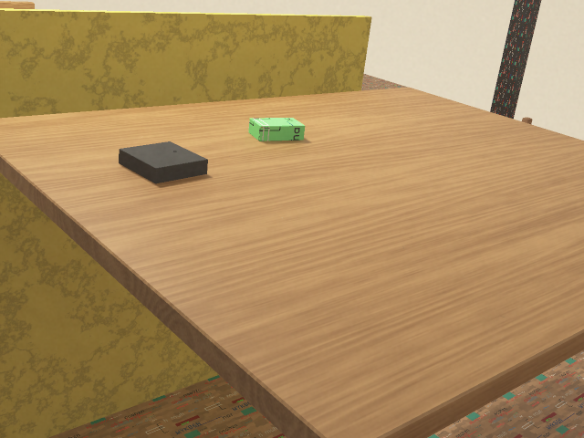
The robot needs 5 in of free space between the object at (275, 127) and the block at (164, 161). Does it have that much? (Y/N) Y
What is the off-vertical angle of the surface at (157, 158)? 90°
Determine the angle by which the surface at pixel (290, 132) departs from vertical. 0°
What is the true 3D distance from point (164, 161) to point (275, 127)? 11 in
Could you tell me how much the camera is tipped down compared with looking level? 22°
